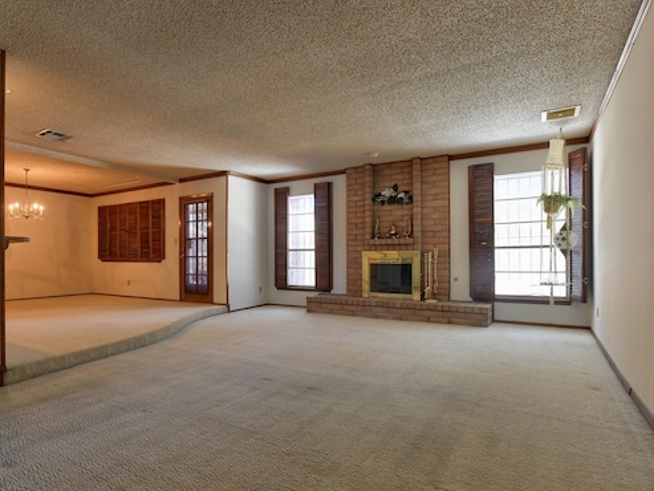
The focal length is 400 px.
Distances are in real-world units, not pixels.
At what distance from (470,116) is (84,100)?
3.90 metres

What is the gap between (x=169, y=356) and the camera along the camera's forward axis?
3.73 meters

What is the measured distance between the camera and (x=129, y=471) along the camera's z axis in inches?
66.4

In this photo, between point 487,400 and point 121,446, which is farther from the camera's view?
point 487,400

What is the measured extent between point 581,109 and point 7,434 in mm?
5481

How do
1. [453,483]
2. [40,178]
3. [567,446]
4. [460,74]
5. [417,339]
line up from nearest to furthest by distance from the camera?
[453,483]
[567,446]
[460,74]
[417,339]
[40,178]

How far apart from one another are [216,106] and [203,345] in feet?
8.22

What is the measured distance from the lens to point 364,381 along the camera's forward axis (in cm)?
308

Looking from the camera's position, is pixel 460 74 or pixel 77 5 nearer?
pixel 77 5

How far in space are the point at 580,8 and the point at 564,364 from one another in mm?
2793

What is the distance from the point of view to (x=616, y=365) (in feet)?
11.4

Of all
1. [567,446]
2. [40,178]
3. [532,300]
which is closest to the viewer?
[567,446]

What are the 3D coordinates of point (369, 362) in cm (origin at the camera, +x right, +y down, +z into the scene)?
(37, 107, 362)

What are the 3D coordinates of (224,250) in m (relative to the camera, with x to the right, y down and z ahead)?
(-1.84, 0.09, 6.94)

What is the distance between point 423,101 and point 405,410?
2.86m

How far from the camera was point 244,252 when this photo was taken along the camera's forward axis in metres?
7.32

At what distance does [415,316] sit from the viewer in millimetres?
5976

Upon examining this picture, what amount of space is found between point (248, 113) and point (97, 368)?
2864 mm

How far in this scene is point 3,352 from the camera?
270 centimetres

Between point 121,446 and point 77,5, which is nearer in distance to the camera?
point 121,446

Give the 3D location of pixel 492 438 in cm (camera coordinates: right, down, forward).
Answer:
(88, 103, 218)

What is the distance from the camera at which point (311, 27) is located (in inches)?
104

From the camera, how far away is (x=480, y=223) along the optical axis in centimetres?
603
